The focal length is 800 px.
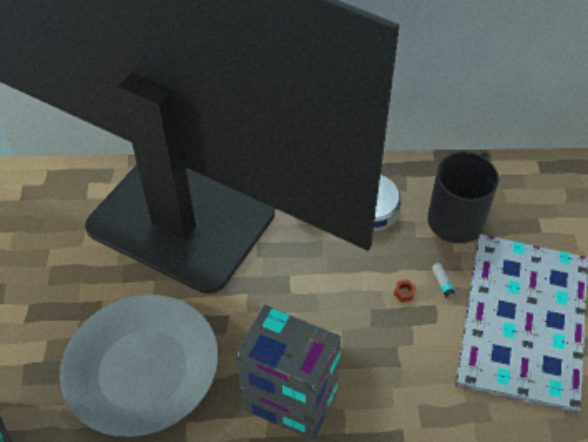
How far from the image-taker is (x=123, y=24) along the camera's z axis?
87.4 centimetres

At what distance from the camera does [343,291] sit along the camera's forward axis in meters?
1.09

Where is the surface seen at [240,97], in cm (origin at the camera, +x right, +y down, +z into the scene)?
(-5.6, -13.2, 86.3)

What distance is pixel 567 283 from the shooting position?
1077mm

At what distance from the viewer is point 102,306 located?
1083 millimetres

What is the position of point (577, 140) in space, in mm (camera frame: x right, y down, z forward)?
(563, -159, 1539)

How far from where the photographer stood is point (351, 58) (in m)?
0.73

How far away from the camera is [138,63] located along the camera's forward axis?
3.005 feet

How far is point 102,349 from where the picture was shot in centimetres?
104.1

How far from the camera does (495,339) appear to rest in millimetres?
1032

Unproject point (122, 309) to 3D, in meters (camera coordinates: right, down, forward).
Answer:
(-0.212, 0.110, 1.058)

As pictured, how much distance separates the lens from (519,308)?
3.468 feet
